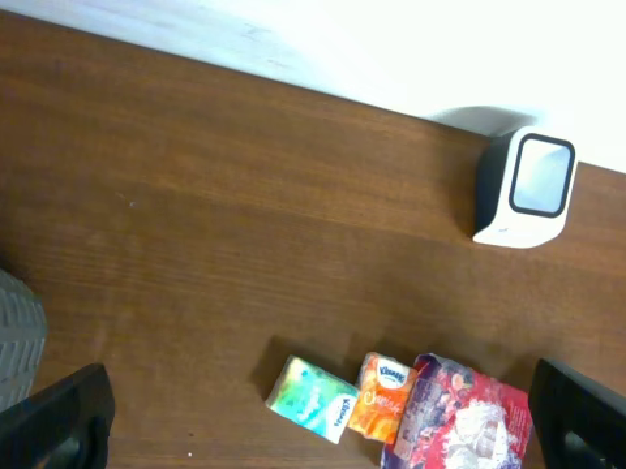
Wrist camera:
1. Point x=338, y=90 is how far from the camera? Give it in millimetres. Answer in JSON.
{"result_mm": 490}
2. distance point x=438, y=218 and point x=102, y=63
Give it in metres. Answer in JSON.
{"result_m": 0.404}
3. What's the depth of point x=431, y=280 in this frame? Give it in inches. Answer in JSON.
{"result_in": 18.9}
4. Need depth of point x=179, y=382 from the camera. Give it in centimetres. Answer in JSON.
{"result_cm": 39.8}
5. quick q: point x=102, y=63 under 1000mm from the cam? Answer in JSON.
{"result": true}
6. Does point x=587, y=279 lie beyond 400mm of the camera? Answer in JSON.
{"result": true}
